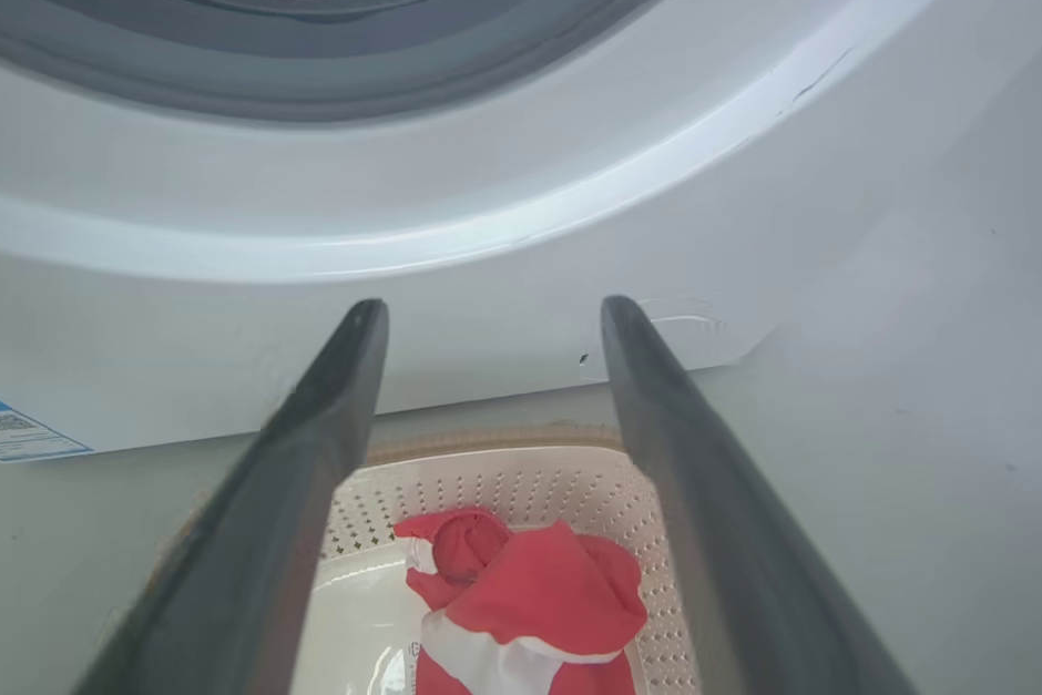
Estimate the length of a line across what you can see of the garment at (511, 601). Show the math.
Real span ≈ 14.0 cm
Opposite edges: (426, 601), (641, 601)
Span in pixels = 641 - 426 = 215 px
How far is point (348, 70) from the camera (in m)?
0.202
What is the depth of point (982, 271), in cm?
60.1
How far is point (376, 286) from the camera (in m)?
0.279
